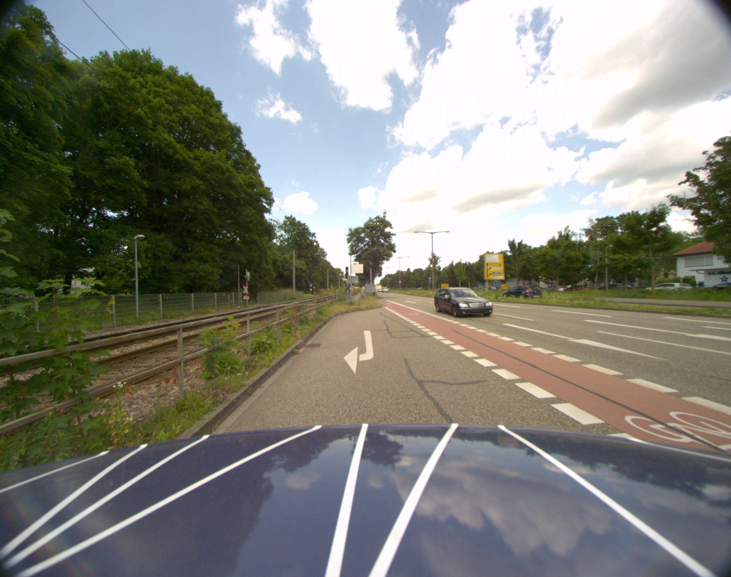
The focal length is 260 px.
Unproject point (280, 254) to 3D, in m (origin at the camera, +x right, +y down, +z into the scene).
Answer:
(-18.44, -7.43, 57.82)

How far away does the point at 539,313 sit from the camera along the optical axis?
13.8 metres

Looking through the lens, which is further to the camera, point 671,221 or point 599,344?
point 671,221

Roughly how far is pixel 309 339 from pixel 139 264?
14.4 metres

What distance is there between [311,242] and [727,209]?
6204 centimetres

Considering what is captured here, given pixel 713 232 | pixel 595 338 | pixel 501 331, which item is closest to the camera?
pixel 595 338

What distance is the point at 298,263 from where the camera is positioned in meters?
56.6

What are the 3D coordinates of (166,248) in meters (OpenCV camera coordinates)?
(-13.54, -2.71, 18.14)

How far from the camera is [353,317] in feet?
49.4

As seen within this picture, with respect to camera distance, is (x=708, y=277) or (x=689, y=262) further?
(x=689, y=262)

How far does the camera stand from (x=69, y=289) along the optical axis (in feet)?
114

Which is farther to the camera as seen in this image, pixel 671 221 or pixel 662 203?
pixel 671 221

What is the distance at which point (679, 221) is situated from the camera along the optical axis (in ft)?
83.5

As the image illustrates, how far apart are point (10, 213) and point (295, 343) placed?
12.0m

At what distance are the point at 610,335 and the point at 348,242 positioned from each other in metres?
33.8

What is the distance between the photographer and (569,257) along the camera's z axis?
1268 inches

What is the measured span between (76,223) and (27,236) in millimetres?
7621

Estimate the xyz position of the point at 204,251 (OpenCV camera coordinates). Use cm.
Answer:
(-1264, -290, 2090)

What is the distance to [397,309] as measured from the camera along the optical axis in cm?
1913

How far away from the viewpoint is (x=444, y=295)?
14.8m

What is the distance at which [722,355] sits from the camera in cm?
550

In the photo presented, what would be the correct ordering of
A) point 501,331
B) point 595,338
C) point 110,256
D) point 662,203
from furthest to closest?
point 662,203 → point 110,256 → point 501,331 → point 595,338

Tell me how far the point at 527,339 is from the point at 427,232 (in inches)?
1399
